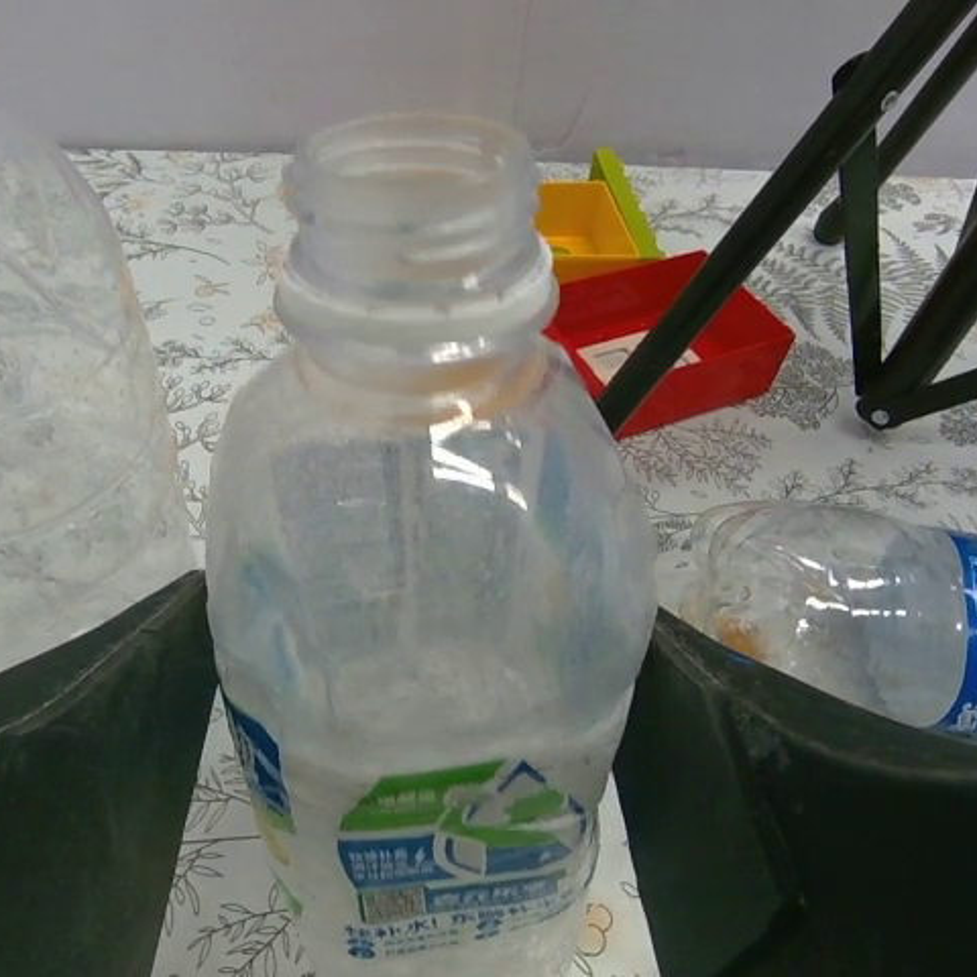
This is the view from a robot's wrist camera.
- Q: how far are the fingertips from the labelled bottle at (939, 629)? Tell me briefly.
- Around 0.161 m, I'd say.
